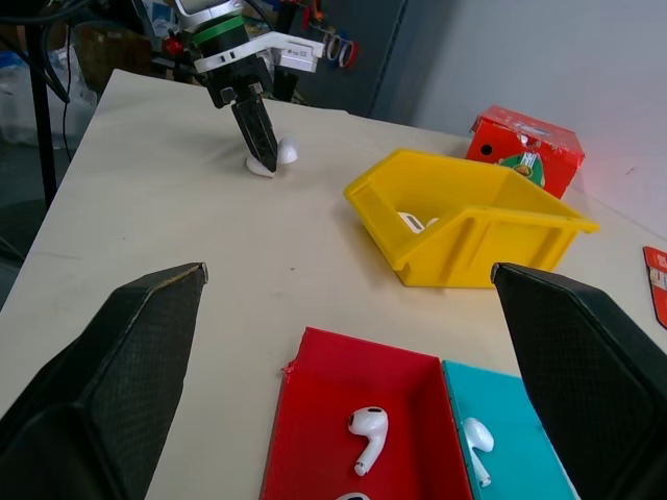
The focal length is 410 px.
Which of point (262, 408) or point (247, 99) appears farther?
point (247, 99)

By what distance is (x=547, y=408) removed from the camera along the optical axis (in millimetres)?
77

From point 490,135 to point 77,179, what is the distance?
0.555m

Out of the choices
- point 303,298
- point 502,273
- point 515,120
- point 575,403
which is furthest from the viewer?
point 515,120

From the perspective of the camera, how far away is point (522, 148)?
618mm

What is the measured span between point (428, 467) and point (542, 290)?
0.477 ft

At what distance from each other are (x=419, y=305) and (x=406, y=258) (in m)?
0.038

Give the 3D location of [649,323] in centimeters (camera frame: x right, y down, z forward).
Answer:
(32.0, 7.4, 40.4)

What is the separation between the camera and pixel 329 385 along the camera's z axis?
22.6 centimetres

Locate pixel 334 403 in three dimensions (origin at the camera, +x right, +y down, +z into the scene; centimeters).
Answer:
(0.3, 8.2, 21.7)

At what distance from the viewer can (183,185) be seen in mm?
374

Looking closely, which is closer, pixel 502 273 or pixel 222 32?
pixel 502 273

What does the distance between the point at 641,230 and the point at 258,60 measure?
66.6 cm

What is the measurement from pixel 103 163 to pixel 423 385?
33.0cm

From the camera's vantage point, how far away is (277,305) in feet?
0.887

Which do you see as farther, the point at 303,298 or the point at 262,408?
the point at 303,298

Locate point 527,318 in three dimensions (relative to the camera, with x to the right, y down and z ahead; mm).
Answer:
(42, 15, 86)

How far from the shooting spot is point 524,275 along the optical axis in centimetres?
8.9

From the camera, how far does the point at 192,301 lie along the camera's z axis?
0.093m

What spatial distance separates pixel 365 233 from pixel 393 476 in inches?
9.13

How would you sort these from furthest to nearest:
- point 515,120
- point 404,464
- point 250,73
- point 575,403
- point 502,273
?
point 515,120
point 250,73
point 404,464
point 502,273
point 575,403

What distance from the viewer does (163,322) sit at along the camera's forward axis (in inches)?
2.96

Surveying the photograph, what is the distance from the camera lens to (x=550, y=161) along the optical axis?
0.606 meters
